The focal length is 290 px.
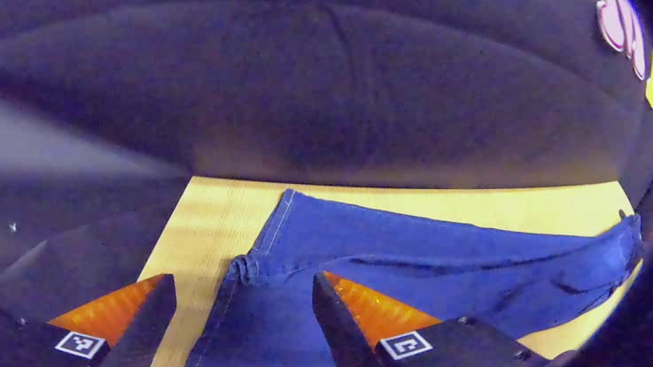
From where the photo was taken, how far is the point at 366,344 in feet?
0.292

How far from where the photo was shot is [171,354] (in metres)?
0.187

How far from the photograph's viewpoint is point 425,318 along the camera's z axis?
0.349 feet

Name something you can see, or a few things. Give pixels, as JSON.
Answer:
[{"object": "cuffs", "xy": [230, 316]}]

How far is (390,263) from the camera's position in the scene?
294 mm

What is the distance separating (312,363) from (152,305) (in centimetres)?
16.0

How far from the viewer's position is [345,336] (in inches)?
4.12

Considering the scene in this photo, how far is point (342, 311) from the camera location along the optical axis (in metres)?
0.120

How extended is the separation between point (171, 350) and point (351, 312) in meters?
0.194

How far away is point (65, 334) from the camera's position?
0.052m

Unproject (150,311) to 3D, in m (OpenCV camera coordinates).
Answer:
(-0.075, 0.072, 0.102)

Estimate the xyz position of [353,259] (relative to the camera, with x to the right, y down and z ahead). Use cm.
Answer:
(3.2, 9.0, 28.8)

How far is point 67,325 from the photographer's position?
61 mm
